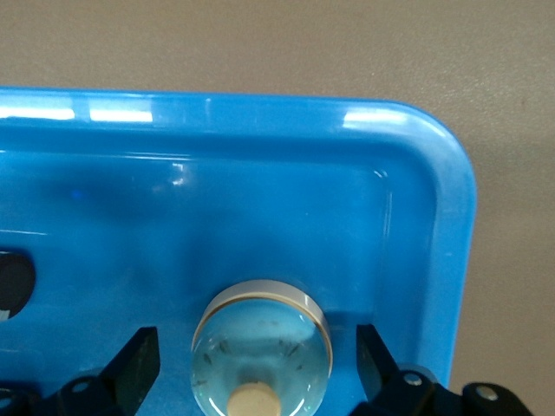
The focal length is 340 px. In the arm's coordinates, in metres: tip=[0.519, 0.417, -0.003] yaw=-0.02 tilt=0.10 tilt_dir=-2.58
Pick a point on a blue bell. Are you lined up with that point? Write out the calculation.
Blue bell: pixel (261, 346)
Spot straight below the gripper: (257, 331)
Gap right in the image ≈ 0.007 m
Gap up in the image ≈ 0.014 m (measured parallel to the ground, though from here the point appears below the landing spot)
Image right, in the arm's axes = (cos(yaw), sin(yaw)) = (cos(-0.02), sin(-0.02)) = (1.000, -0.020)
Image up, in the arm's axes = (-sin(yaw), cos(yaw)) = (0.020, 1.000)
Move = gap right × image right + gap up × image up = 0.007 × (1.000, -0.020) + 0.014 × (0.020, 1.000) = (0.007, 0.014) m
Goal = tip + move = (0.519, 0.417) + (0.007, 0.014) = (0.526, 0.431) m
Distance to move = √(0.007² + 0.014²) = 0.016 m
Lined up (within 0.02 m)? 0.016 < 0.02, so yes
